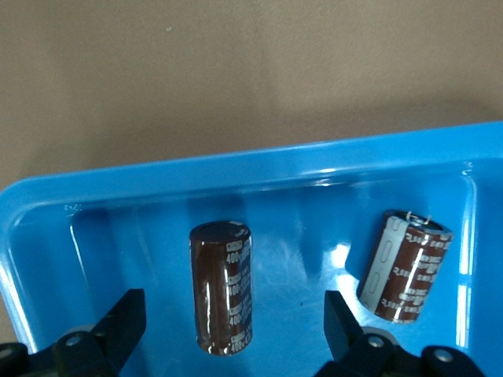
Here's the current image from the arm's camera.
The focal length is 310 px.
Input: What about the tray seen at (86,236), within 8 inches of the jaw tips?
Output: Yes
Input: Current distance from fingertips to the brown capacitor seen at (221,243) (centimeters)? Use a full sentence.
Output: The Euclidean distance from the gripper fingertips to the brown capacitor seen at (221,243) is 5.1 centimeters.
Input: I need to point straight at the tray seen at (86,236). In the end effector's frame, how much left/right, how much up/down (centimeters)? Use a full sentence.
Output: To center the tray seen at (86,236) on the tool axis, the gripper moves 8.4 centimeters left and 3.7 centimeters up.
